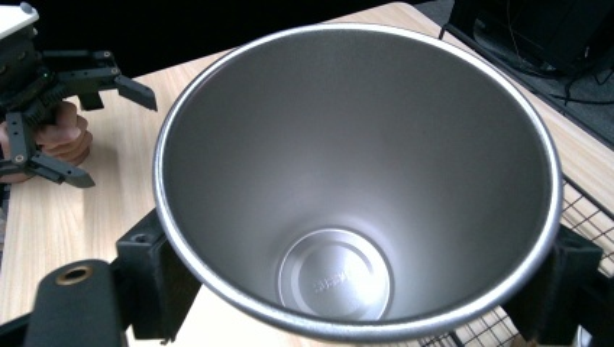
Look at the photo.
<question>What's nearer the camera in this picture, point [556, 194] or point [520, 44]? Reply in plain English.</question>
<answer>Point [556, 194] is closer to the camera.</answer>
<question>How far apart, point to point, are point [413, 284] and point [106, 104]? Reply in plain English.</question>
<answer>Just about 17.8 in.</answer>
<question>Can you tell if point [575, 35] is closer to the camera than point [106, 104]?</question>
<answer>Nope.</answer>
